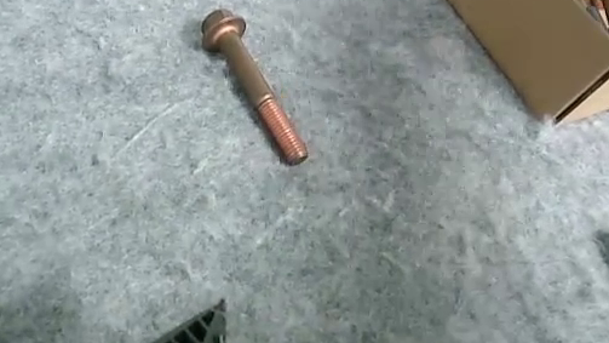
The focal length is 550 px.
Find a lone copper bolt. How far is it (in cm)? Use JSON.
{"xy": [253, 85], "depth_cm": 23.2}
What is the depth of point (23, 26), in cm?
22.9
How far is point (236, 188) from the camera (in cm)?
21.4
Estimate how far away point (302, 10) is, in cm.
27.7
